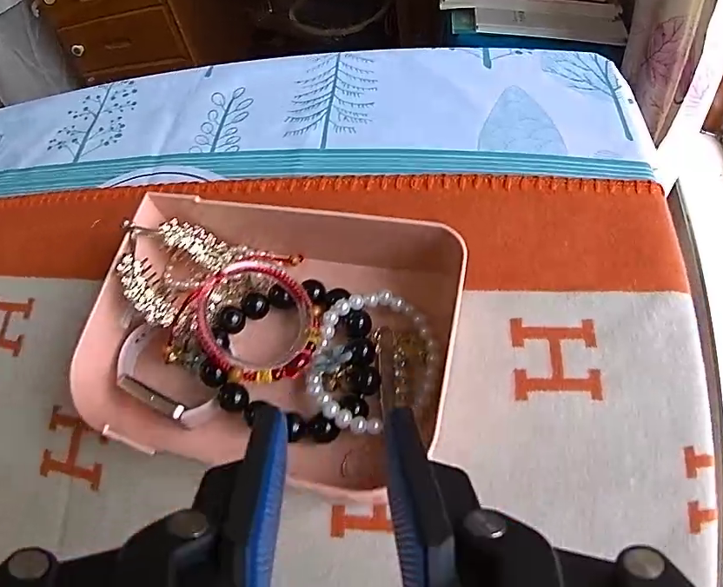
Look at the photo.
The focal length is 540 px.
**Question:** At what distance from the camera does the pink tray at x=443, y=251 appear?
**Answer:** 0.258 metres

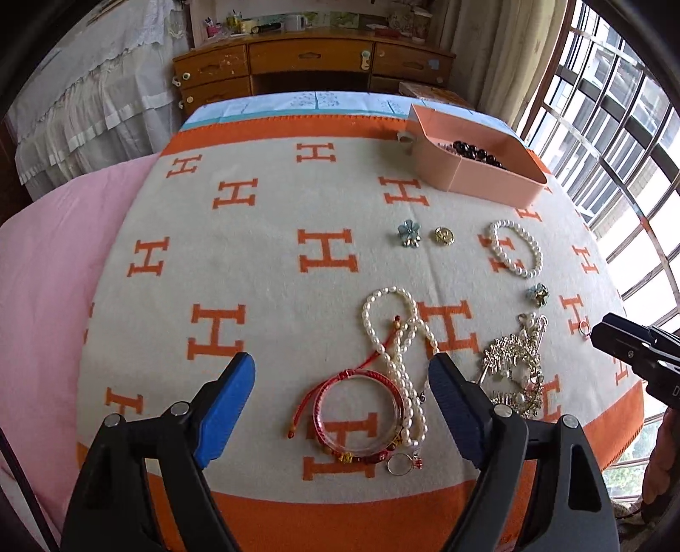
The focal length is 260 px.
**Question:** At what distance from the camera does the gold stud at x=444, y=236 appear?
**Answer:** 0.222 metres

